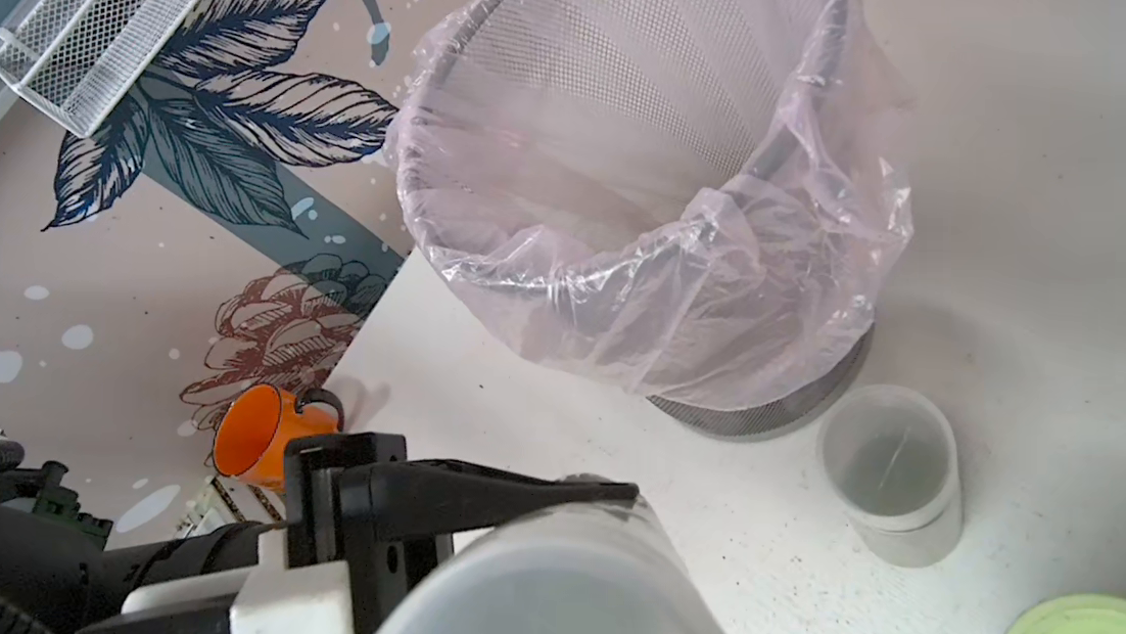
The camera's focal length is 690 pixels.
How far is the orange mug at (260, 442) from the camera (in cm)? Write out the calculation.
Physical size: about 10.6 cm
Opposite edges: (230, 476), (311, 388)
Size in the image = sqrt((311 - 230)^2 + (476 - 388)^2) = 120 px
Distance = focal length * physical size / size in the image = 690 * 10.6 / 120 = 61.0 cm
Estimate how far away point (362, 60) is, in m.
0.746
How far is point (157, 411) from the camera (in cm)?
71.3
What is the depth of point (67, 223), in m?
0.606
